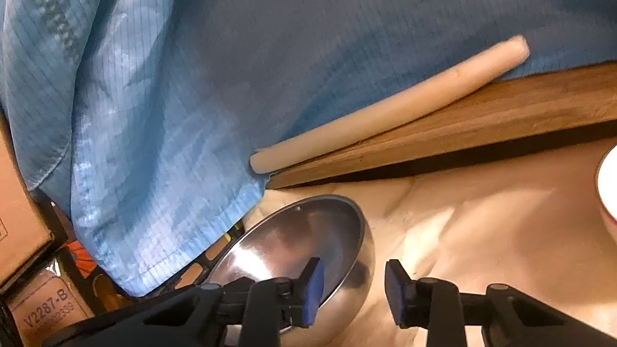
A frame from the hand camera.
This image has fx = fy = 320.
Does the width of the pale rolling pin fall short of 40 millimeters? Yes
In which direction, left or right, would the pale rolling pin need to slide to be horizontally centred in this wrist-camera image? Left
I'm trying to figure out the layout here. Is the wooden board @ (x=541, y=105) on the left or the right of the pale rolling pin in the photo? Right
